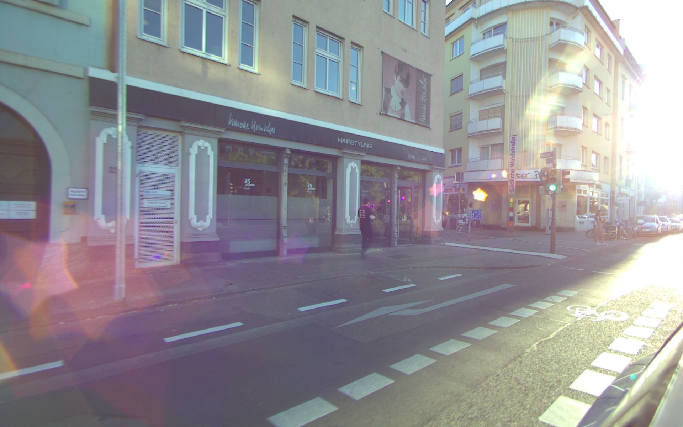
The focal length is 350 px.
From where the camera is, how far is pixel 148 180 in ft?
25.7

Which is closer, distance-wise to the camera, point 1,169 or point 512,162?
point 1,169

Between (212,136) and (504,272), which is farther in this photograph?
(504,272)

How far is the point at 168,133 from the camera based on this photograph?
807 centimetres

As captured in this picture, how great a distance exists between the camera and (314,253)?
35.2ft

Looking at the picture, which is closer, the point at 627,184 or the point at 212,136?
the point at 212,136

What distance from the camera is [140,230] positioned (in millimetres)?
7760

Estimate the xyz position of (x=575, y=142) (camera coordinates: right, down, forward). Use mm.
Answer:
(18677, -5076, 27672)

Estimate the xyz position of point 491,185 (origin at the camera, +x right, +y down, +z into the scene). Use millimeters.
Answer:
(13105, -1943, 29862)

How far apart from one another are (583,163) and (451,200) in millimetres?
10863

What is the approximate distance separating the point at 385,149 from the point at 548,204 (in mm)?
20460

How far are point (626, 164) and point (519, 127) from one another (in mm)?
20284

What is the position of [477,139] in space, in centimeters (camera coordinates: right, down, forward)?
(1206, -573, 3020)

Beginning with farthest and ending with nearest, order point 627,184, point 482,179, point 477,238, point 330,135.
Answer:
point 627,184 > point 482,179 > point 477,238 > point 330,135

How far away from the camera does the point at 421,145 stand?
14008 millimetres

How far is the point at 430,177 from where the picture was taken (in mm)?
14792

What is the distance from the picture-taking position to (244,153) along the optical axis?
10913 mm

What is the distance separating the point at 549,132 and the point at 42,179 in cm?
3027

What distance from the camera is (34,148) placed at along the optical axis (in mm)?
6629

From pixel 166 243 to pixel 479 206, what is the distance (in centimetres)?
2694

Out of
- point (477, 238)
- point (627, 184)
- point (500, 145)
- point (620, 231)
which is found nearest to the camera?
point (477, 238)

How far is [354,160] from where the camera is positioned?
11665mm

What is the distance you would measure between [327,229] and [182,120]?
17.8 feet
